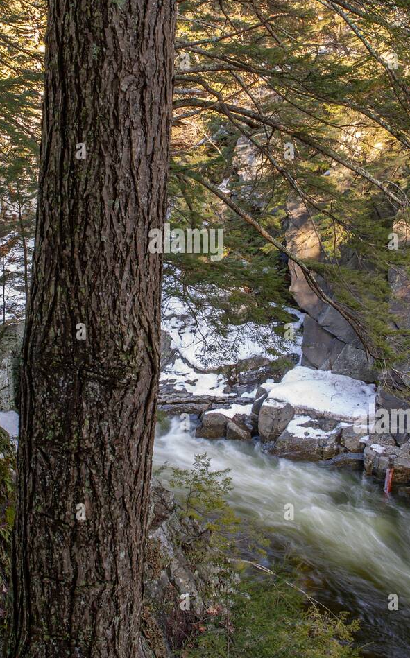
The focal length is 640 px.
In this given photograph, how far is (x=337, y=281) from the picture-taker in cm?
588

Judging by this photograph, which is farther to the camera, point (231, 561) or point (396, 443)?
point (396, 443)

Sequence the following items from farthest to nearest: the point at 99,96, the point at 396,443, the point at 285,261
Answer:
the point at 285,261 → the point at 396,443 → the point at 99,96

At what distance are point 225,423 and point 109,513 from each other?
12.4 meters

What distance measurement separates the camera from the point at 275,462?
1384cm

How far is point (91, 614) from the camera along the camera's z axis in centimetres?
275

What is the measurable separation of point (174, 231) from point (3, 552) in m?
3.70

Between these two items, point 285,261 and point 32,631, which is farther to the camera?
point 285,261

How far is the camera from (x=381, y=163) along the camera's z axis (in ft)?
28.5

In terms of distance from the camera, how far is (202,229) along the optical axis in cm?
677

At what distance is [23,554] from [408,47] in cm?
383

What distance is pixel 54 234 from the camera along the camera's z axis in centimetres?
262

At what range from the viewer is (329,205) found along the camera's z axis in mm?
5785

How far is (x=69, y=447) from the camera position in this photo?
105 inches

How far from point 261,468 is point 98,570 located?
11.0 m

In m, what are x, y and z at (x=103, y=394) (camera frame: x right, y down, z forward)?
(-0.42, 0.27, 2.65)

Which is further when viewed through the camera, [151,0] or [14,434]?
[14,434]

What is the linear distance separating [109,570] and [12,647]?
0.60 m

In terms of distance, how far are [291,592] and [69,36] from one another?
16.7 feet

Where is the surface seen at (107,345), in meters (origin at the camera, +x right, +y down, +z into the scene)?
(-0.40, 0.07, 2.62)

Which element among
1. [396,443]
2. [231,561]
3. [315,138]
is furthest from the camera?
[396,443]

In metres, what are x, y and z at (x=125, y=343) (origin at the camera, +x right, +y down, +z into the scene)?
(-0.33, 0.06, 2.64)

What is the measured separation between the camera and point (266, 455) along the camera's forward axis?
46.4 feet
